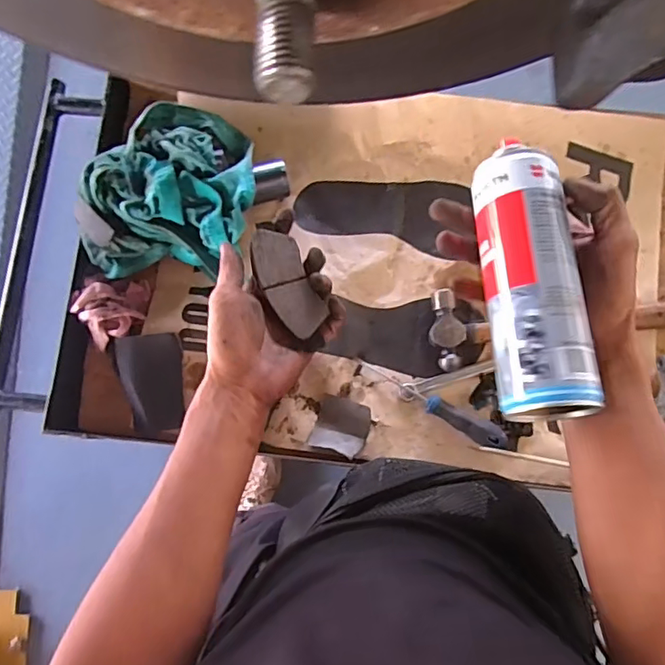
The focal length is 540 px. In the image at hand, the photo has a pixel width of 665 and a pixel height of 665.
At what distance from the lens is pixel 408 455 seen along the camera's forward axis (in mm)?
611

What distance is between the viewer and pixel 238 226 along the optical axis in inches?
22.82

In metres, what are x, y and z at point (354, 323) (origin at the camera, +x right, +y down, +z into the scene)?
(0.027, -0.011, 0.646)

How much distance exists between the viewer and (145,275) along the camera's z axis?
0.659m

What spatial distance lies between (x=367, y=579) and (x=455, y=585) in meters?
0.057

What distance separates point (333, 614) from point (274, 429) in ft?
1.015

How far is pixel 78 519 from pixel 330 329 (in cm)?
123.8

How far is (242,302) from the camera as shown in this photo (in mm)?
445

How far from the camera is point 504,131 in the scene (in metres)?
0.667

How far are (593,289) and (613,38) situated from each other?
1.036 feet

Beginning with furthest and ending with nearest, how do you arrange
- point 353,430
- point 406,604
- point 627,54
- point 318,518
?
point 353,430 > point 318,518 > point 406,604 > point 627,54

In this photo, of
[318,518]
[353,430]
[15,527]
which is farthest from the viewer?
[15,527]

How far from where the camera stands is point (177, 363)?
0.630 meters

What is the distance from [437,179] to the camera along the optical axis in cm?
67.8

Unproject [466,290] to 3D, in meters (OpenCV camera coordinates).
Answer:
(0.106, -0.033, 0.430)

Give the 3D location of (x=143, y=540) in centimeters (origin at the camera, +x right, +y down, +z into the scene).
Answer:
(-13.2, 14.5, 36.4)

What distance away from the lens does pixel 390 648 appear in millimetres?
289

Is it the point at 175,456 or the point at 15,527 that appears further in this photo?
the point at 15,527

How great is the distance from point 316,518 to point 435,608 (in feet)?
0.584

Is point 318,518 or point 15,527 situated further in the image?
point 15,527

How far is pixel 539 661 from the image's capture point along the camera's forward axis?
0.878ft

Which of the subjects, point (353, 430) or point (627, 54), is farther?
point (353, 430)

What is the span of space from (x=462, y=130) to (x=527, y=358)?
16.11 inches
